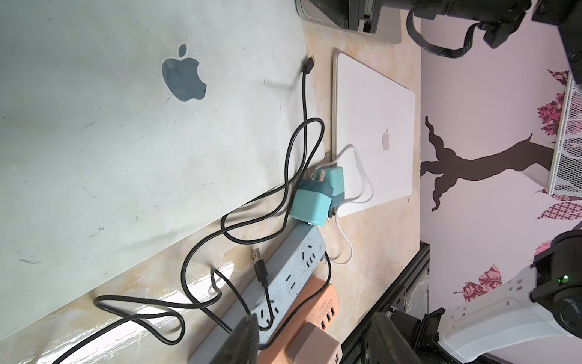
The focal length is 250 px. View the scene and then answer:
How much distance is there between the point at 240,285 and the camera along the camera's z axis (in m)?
0.256

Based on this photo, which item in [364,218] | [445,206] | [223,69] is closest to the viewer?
[223,69]

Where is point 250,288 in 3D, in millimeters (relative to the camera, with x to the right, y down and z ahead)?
(-40, 102, 259)

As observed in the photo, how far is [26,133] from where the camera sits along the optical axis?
14.1 centimetres

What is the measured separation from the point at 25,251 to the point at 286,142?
0.200 m

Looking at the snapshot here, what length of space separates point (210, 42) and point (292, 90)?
0.312ft

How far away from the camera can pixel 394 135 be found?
47.9 centimetres

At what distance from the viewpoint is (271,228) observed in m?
0.282

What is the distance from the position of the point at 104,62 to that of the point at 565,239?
17.50 inches

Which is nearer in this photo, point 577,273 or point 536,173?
point 577,273

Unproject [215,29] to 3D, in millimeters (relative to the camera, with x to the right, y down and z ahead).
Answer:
(-58, -113, 209)

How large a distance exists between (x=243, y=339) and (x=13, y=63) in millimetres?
168

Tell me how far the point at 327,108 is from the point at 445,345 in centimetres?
36.2

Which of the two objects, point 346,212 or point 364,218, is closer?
point 346,212

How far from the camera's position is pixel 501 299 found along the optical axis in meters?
0.287

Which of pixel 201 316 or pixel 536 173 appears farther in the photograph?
pixel 536 173

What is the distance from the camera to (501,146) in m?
0.588

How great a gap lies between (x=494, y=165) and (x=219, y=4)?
0.705 metres

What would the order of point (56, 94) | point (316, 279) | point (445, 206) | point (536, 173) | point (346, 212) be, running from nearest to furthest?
1. point (56, 94)
2. point (316, 279)
3. point (346, 212)
4. point (536, 173)
5. point (445, 206)

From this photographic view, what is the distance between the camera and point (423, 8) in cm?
19.3

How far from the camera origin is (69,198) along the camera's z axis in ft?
0.504

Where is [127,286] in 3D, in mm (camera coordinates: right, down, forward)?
(-115, 70, 187)

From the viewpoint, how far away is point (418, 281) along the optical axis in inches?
26.21
